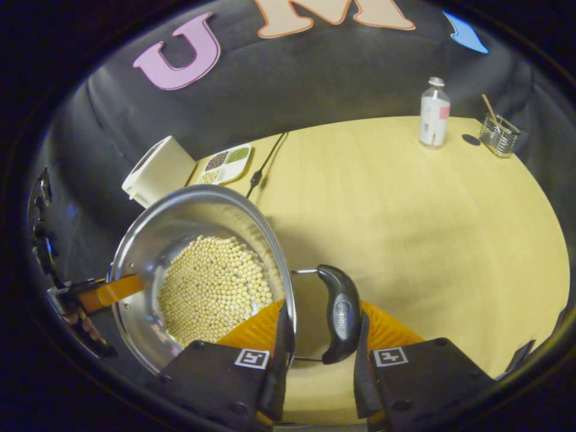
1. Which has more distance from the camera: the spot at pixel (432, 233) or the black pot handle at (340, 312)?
spot at pixel (432, 233)
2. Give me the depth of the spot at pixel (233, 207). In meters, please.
0.184
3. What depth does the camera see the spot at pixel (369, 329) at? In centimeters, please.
8.4
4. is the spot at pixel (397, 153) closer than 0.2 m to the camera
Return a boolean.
false
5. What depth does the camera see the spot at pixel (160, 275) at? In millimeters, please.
238
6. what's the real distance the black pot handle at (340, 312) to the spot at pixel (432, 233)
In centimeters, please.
23.4
